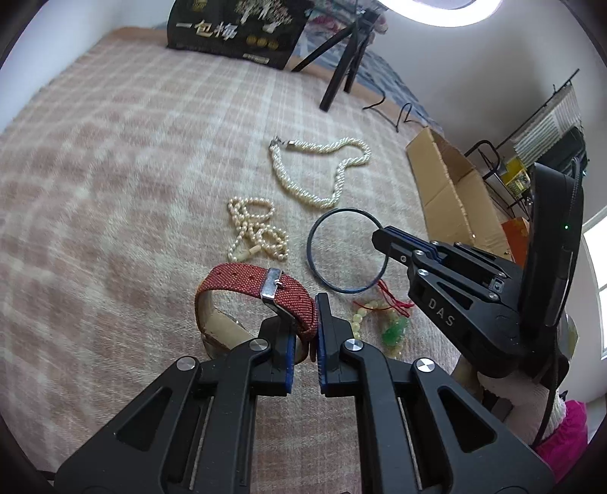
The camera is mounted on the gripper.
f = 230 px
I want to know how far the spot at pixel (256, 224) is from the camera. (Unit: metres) 0.180 metres
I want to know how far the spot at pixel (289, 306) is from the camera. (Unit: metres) 0.086 metres
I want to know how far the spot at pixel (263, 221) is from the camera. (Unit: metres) 0.185 metres
